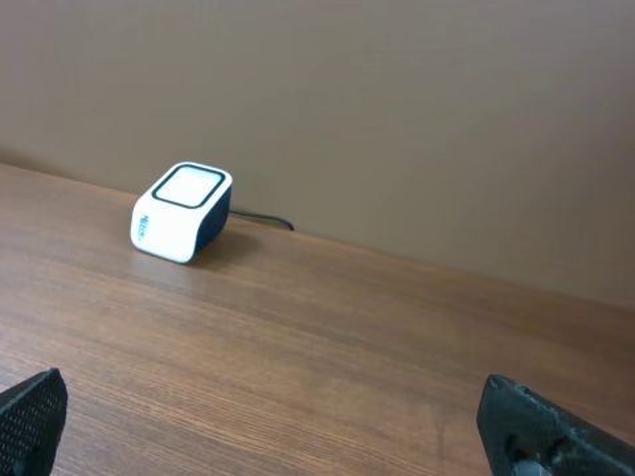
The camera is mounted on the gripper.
Q: Let me know whether the spot at pixel column 61, row 24 is farther from the camera than 120 cm. Answer in JSON.
A: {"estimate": false}
Q: What is the distance between the camera and the spot at pixel column 304, row 124, in centimetres? Answer in JSON.
A: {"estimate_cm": 59.2}
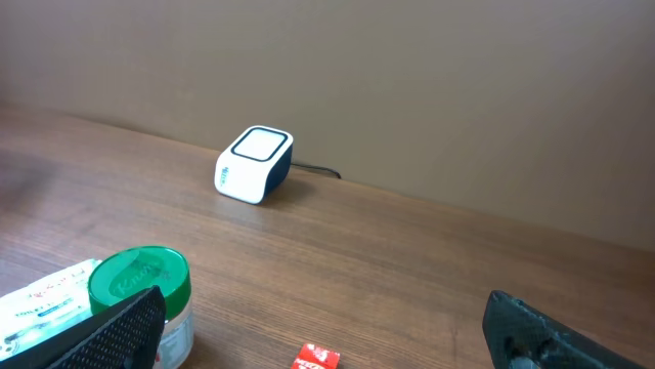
Q: Let me know whether the spot at pixel column 358, row 157 is farther from the camera than 40 cm. Answer in JSON.
A: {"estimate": true}
Q: What is the distance between the camera and the spot at pixel column 568, row 191, in centimetres? Answer in JSON.
A: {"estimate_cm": 55.9}
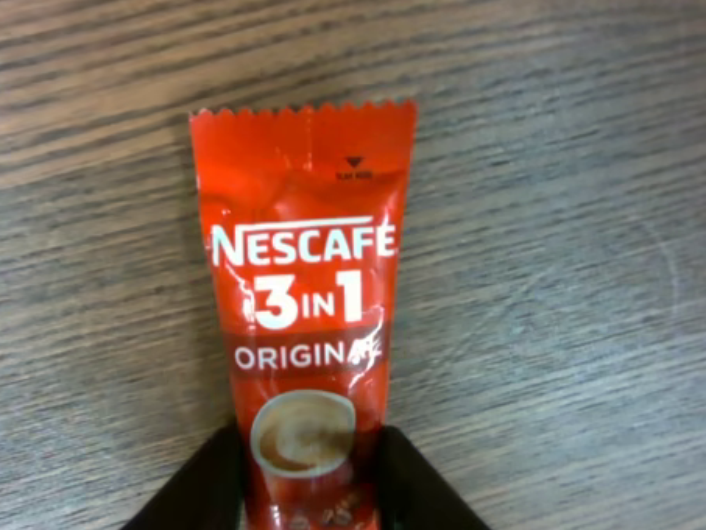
Q: Let me know whether the spot at pixel column 309, row 329 is farther from the camera than 10 cm. Answer in JSON.
A: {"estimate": false}
Q: What is the distance between the camera and the spot at pixel column 267, row 148, in centimetres? Answer in JSON.
A: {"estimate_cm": 7.3}
